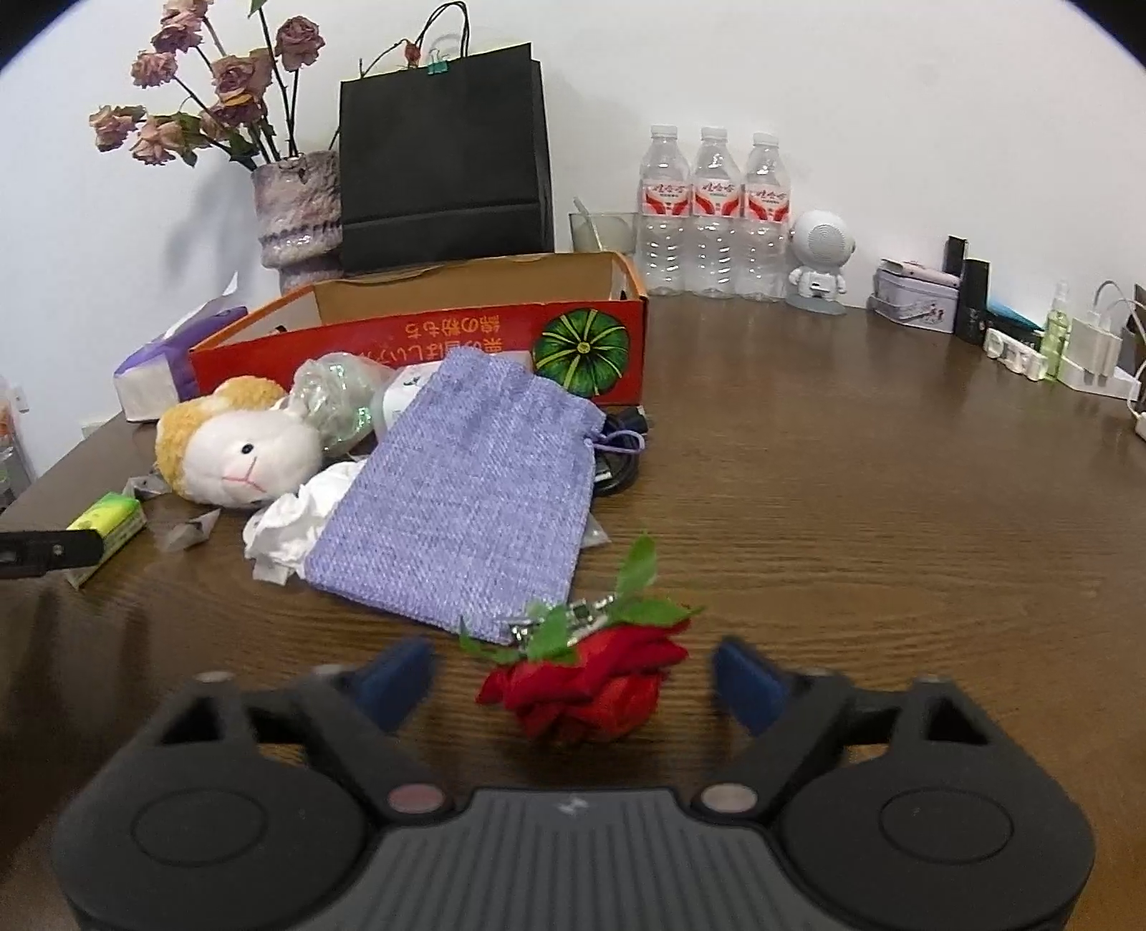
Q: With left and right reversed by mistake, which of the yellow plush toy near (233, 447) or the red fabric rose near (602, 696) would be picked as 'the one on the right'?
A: The yellow plush toy.
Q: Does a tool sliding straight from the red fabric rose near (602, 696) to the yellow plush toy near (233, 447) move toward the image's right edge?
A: No.
